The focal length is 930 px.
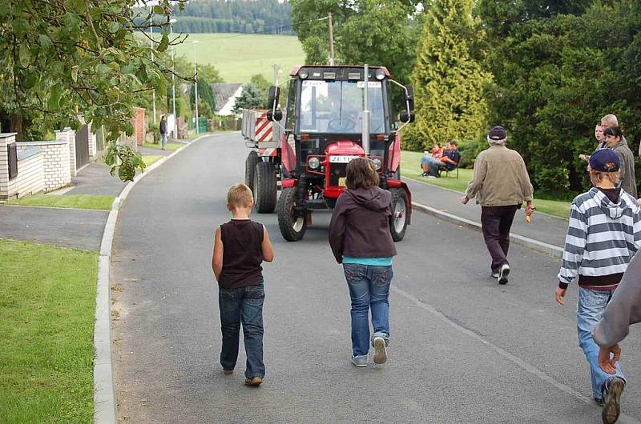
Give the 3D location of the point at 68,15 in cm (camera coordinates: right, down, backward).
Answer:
(-160, -125, -593)

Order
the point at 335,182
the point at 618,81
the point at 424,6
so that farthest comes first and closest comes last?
1. the point at 424,6
2. the point at 618,81
3. the point at 335,182

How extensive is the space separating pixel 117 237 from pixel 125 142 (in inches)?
1461

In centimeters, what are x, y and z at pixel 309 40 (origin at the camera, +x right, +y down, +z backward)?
(-78, -1232, -6681)

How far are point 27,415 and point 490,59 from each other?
21.1 metres

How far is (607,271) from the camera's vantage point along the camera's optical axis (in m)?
6.71

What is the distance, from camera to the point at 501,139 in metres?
11.8

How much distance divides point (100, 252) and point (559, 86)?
14.2m

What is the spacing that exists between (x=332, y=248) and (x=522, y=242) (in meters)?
7.91

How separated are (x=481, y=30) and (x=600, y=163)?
2054 cm

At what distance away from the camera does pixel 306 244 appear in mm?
15281

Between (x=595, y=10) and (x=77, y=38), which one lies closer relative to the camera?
(x=77, y=38)

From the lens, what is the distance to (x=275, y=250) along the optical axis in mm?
14586

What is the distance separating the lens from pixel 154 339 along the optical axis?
350 inches

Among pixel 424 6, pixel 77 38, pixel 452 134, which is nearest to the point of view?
pixel 77 38

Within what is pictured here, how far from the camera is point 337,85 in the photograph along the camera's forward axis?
55.3ft

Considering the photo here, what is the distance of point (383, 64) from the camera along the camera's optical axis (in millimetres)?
66062

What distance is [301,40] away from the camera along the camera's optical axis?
232 ft

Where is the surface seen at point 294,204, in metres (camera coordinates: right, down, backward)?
(-0.43, -0.13, -15.41)

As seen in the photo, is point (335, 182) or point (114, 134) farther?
point (335, 182)

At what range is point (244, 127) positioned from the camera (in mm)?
23859

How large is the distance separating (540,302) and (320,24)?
59735 mm

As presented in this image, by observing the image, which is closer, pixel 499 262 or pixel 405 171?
pixel 499 262
